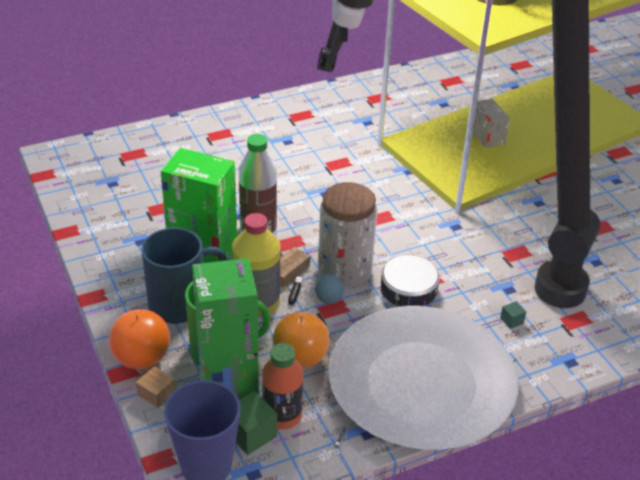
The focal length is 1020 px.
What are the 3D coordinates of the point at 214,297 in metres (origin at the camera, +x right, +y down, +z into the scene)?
(-0.124, 0.067, 1.193)

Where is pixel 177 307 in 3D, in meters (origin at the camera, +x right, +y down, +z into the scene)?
(-0.200, 0.095, 1.426)

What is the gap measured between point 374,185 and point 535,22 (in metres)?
0.377

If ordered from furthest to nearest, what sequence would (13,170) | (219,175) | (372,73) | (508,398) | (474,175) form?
1. (13,170)
2. (372,73)
3. (474,175)
4. (219,175)
5. (508,398)

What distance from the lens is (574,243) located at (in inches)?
55.68

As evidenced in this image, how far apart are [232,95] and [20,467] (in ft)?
4.558

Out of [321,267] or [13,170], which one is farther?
[13,170]

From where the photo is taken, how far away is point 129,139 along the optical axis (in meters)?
1.781

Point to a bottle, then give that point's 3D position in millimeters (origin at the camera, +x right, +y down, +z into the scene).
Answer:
[283, 385], at (-45, 179, 1256)

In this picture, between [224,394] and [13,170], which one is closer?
[224,394]

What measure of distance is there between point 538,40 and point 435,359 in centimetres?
93.4

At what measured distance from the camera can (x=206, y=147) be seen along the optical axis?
1770 mm

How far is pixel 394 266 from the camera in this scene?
1.500 meters

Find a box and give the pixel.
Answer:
(490, 123)

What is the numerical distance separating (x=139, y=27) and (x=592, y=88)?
5.983 feet

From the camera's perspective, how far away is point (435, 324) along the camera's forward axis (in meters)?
1.441

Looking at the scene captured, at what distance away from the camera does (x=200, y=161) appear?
146.8 cm

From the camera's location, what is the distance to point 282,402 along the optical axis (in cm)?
127.4

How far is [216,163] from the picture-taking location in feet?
4.809
